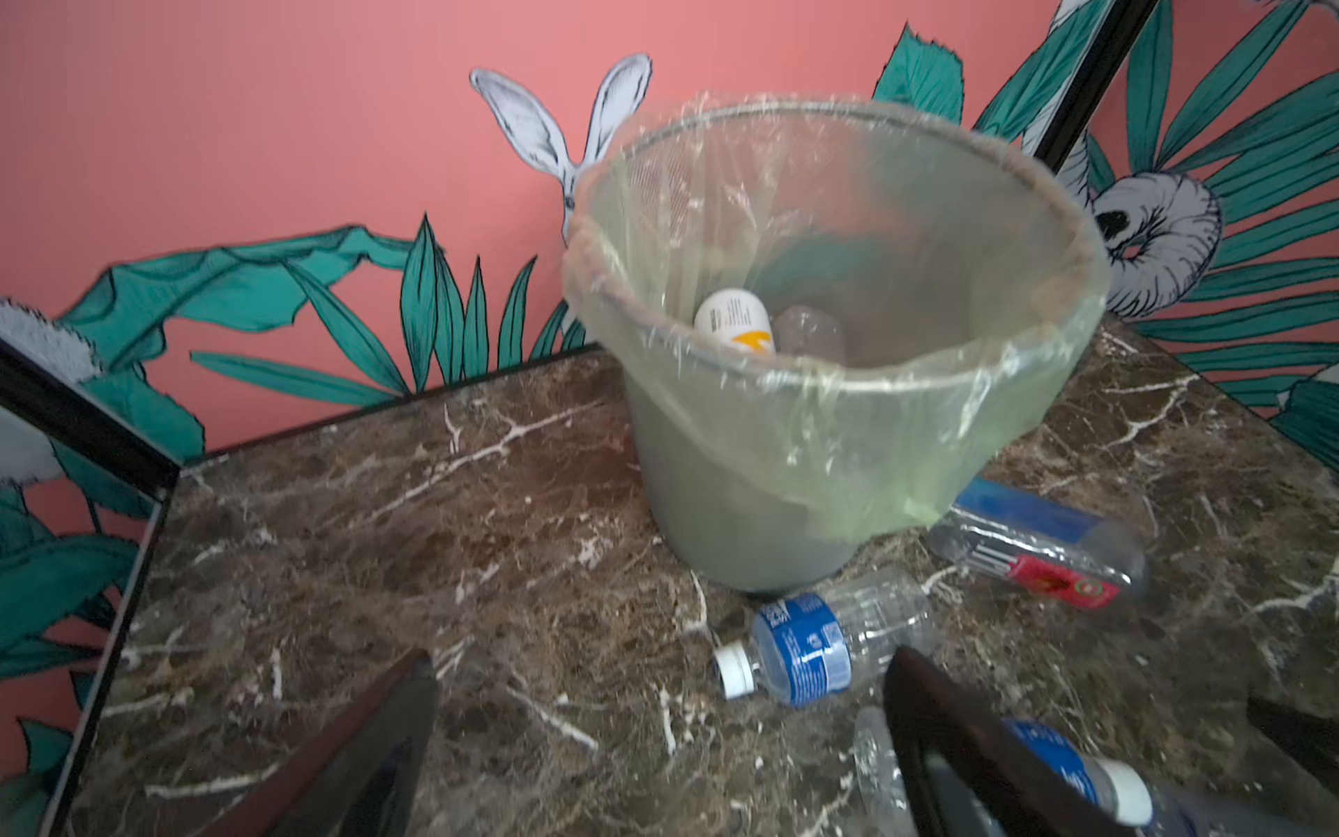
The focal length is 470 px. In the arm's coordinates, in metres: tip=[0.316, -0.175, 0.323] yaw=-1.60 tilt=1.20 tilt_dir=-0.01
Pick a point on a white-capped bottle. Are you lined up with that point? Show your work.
White-capped bottle: pixel (825, 640)
Going straight down, the gripper lands at: (665, 805)
Gap right in the picture ≈ 0.113 m
Gap up in the picture ≈ 0.078 m
Picture right, in the arm's axes = (cos(yaw), sin(yaw)) = (cos(-1.60), sin(-1.60)) = (-0.029, -1.000)
Picture up, in the arm's axes = (-sin(yaw), cos(yaw)) = (1.000, -0.029)
Move = gap right × picture right + gap up × picture up = 0.113 × (-0.029, -1.000) + 0.078 × (1.000, -0.029) = (0.075, -0.115) m
Target = tip + move = (0.316, -0.175) + (0.075, -0.115) = (0.391, -0.290) m
Length of the move = √(0.075² + (-0.115)²) = 0.137 m
Lined up (within 0.02 m)? 0.137 ≥ 0.02, so no
